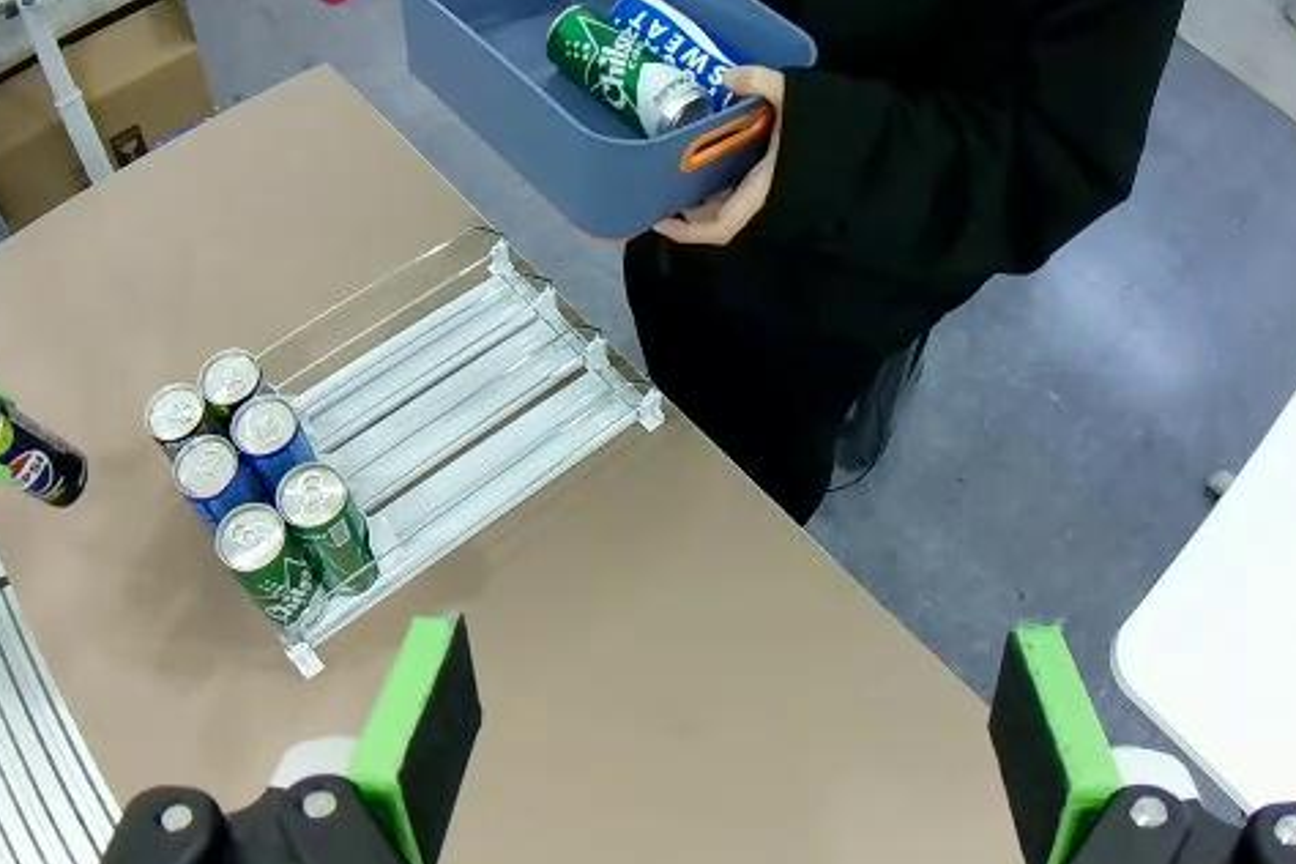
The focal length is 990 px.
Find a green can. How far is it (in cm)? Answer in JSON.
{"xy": [652, 94], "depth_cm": 66.3}
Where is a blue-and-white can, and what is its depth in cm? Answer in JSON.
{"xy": [646, 17], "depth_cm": 68.6}
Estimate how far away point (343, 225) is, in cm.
97.0
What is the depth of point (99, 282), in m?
0.899
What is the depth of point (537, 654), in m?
0.741
